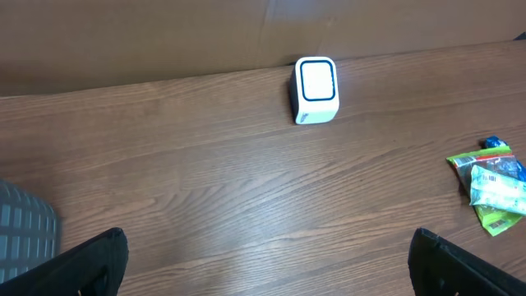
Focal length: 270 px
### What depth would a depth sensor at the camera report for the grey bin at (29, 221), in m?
About 0.359 m.

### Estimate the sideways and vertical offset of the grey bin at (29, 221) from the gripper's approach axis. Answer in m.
0.320 m to the left, 0.175 m down.

